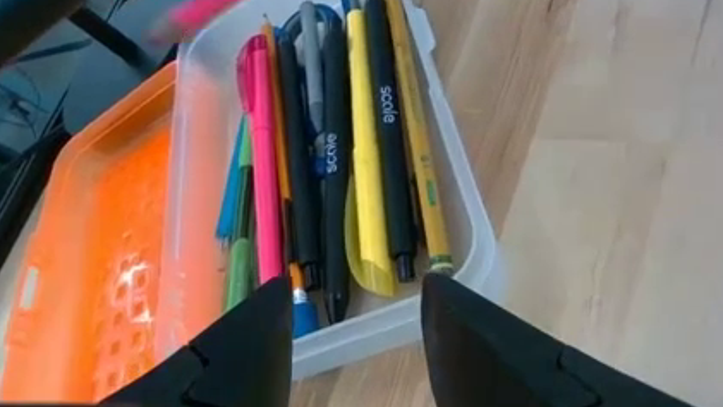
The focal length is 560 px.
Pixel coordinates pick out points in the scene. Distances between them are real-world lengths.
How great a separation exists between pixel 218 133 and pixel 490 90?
14.8 centimetres

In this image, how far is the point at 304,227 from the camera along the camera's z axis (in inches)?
8.72

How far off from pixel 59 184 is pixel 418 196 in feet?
0.88

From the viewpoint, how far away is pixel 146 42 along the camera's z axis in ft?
1.26

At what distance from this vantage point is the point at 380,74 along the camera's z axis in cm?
23.7

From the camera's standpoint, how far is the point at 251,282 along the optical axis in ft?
0.75

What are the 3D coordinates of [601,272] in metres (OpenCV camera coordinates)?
(0.071, 0.021, 0.173)

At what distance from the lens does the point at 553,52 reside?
22.0 cm

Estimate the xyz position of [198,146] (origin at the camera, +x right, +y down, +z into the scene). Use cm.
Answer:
(-8.4, -2.9, 28.1)

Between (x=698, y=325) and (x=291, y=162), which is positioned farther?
(x=291, y=162)

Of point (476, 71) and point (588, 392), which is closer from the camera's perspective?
point (588, 392)

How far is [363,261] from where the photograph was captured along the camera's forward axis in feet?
0.67

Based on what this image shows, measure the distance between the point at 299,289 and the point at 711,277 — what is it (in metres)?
0.13

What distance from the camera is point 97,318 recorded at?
304 millimetres

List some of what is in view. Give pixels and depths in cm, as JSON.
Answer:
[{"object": "supply box", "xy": [469, 218], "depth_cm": 16.5}, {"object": "yellow marker", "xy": [370, 150], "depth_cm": 22.3}, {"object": "yellow pencil", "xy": [418, 134], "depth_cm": 21.8}, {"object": "pink marker", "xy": [263, 150], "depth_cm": 24.7}]

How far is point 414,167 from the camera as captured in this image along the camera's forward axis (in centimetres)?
21.6

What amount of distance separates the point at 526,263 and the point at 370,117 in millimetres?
86

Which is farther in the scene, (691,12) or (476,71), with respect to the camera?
(476,71)
